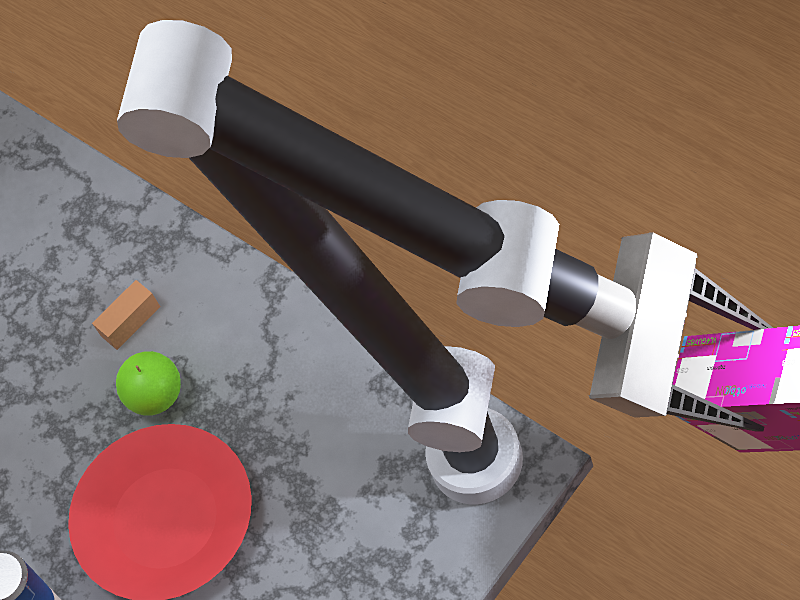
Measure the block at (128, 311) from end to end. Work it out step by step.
Real size ≈ 6.6 cm
Edge pixels: (103, 338), (149, 291)
Size in the image = sqrt((149 - 103)^2 + (338 - 291)^2) = 66 px
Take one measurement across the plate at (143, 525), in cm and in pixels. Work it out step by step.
Real size ≈ 17.9 cm
Edge pixels: (87, 574), (231, 451)
Size in the image = sqrt((231 - 87)^2 + (574 - 451)^2) = 189 px
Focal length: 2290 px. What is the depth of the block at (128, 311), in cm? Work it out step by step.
Depth = focal length * real size / size in the image = 2290 * 6.6 / 66 = 229.0 cm
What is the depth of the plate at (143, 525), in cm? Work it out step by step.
Depth = focal length * real size / size in the image = 2290 * 17.9 / 189 = 216.9 cm
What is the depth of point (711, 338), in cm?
191.9
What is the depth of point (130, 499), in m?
2.210
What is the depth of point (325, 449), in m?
2.200
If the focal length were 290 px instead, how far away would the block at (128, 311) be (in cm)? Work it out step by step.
Depth = focal length * real size / size in the image = 290 * 6.6 / 66 = 29.0 cm
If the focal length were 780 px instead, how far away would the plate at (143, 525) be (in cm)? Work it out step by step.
Depth = focal length * real size / size in the image = 780 * 17.9 / 189 = 73.9 cm
